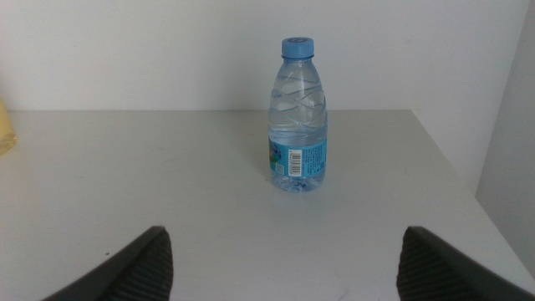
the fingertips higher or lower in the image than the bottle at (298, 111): lower
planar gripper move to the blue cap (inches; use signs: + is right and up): 0.9, 1.7
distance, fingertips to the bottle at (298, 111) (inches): 10.2
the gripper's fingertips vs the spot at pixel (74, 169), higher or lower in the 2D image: lower
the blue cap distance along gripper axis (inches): 10.3
